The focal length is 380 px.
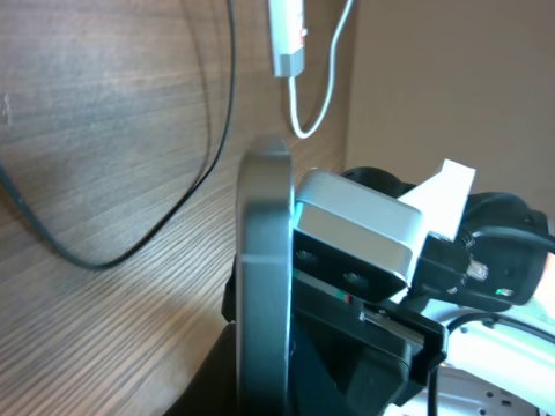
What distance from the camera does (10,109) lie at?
0.202 metres

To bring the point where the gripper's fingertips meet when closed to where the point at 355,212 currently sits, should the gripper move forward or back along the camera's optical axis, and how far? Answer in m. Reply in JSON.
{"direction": "forward", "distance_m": 0.018}

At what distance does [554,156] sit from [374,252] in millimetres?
838

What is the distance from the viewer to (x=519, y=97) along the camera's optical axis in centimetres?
73.3

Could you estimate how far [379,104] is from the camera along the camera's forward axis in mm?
850

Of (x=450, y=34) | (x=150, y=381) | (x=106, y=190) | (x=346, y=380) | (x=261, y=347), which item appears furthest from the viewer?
(x=450, y=34)

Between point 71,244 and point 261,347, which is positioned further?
point 71,244

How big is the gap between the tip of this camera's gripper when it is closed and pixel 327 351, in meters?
0.070

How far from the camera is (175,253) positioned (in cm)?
36.0

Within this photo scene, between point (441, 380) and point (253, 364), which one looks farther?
point (441, 380)

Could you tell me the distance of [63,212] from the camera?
24.2cm

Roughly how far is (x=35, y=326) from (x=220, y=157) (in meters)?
0.233

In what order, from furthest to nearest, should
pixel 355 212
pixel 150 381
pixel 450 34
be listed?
pixel 450 34
pixel 150 381
pixel 355 212

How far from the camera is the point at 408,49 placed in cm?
77.9

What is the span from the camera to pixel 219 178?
0.409 meters

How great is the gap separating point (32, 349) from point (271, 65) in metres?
0.391

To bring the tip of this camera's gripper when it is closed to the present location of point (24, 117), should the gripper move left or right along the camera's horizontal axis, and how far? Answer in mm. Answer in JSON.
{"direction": "left", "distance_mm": 141}

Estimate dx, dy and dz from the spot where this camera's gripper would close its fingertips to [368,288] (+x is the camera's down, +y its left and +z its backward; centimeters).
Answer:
(-0.7, -3.4, -3.1)

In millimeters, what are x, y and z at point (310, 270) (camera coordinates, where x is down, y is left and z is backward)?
(23, -12, -138)

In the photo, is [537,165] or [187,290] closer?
[187,290]

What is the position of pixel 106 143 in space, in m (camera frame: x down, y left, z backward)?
(-0.046, 0.122, -0.265)

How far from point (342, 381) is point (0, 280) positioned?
0.200 m

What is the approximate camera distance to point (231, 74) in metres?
0.397

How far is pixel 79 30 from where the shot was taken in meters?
0.230

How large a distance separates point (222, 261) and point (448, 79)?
0.619m

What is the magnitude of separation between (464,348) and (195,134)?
0.286 metres

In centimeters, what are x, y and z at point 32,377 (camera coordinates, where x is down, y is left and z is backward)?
(11.2, 16.2, -24.2)
